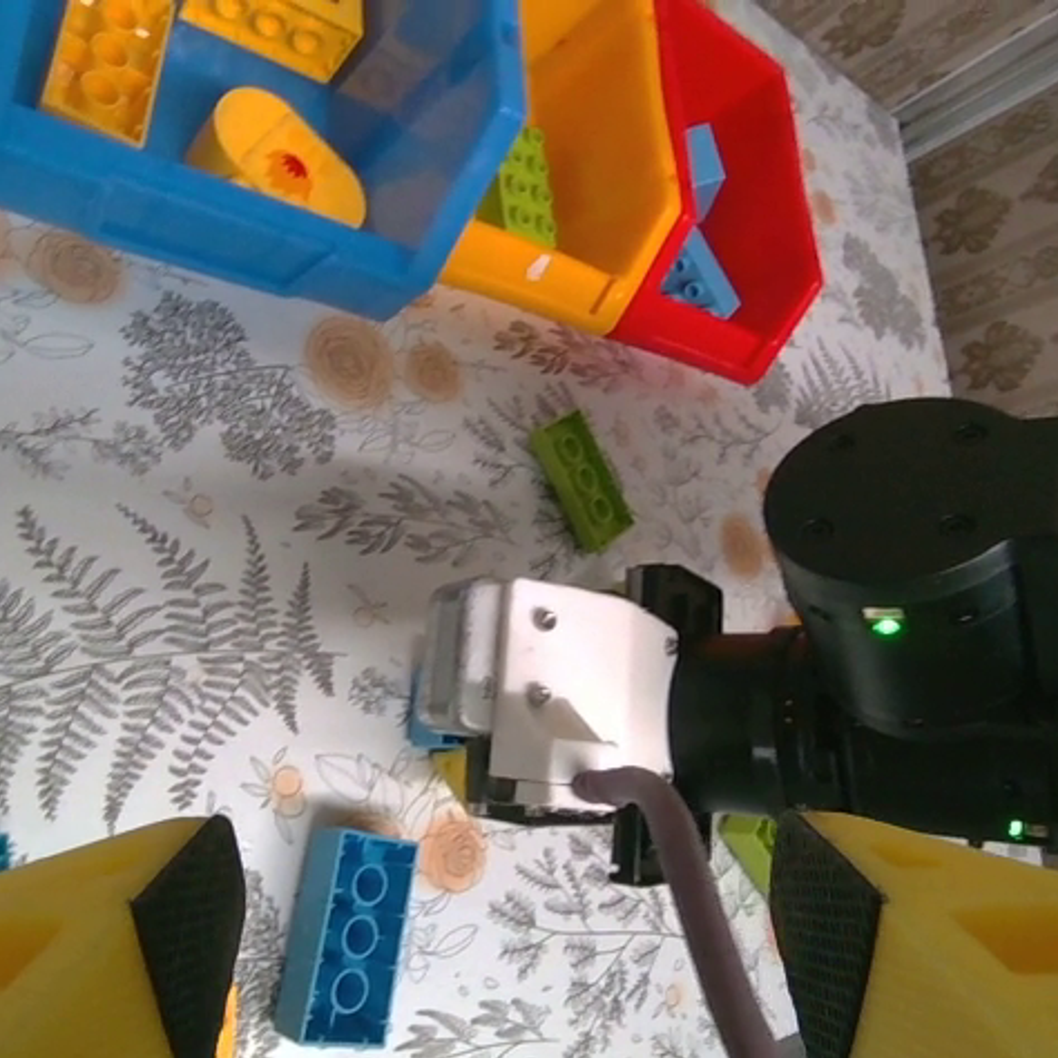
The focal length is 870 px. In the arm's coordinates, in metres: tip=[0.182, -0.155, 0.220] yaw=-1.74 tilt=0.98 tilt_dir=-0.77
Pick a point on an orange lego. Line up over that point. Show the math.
Orange lego: at (108, 61)
Where the gripper would land: (32, 829)
Offset right in the picture ≈ -0.017 m (as if seen from straight overhead; perspective puts the point's pixel right of the landing spot)
Offset up in the picture ≈ 0.247 m
Picture right, in the arm's axes = (cos(yaw), sin(yaw)) = (cos(-1.74), sin(-1.74)) = (-0.168, -0.986)
Picture up, in the arm's axes = (-sin(yaw), cos(yaw)) = (0.986, -0.168)
Move = offset right * picture right + offset up * picture up = -0.017 * (-0.168, -0.986) + 0.247 * (0.986, -0.168) = (0.246, -0.025) m
Target = tip + move = (0.182, -0.155) + (0.246, -0.025) = (0.428, -0.180) m
Distance to move = sqrt(0.246^2 + (-0.025)^2) = 0.247 m
Lined up already (within 0.02 m)? 0.247 >= 0.02, so no
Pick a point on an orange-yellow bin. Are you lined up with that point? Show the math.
Orange-yellow bin: at (594, 50)
Where the gripper would land: (32, 829)
Offset right in the picture ≈ 0.192 m
Offset up in the picture ≈ 0.362 m
Picture right, in the arm's axes = (cos(yaw), sin(yaw)) = (cos(-1.74), sin(-1.74)) = (-0.168, -0.986)
Picture up, in the arm's axes = (-sin(yaw), cos(yaw)) = (0.986, -0.168)
Move = offset right * picture right + offset up * picture up = 0.192 * (-0.168, -0.986) + 0.362 * (0.986, -0.168) = (0.325, -0.250) m
Target = tip + move = (0.182, -0.155) + (0.325, -0.250) = (0.507, -0.405) m
Distance to move = sqrt(0.325^2 + (-0.250)^2) = 0.410 m
Lined up (within 0.02 m)? 0.410 >= 0.02, so no
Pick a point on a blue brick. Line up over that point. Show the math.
Blue brick: at (351, 909)
Where the gripper would land: (32, 829)
Offset right in the picture ≈ 0.097 m
Offset up in the picture ≈ -0.026 m
Picture right, in the arm's axes = (cos(yaw), sin(yaw)) = (cos(-1.74), sin(-1.74)) = (-0.168, -0.986)
Picture up, in the arm's axes = (-sin(yaw), cos(yaw)) = (0.986, -0.168)
Move = offset right * picture right + offset up * picture up = 0.097 * (-0.168, -0.986) + (-0.026) * (0.986, -0.168) = (-0.042, -0.091) m
Target = tip + move = (0.182, -0.155) + (-0.042, -0.091) = (0.140, -0.246) m
Distance to move = sqrt((-0.042)^2 + (-0.091)^2) = 0.100 m
Lined up already (within 0.02 m)? 0.100 >= 0.02, so no
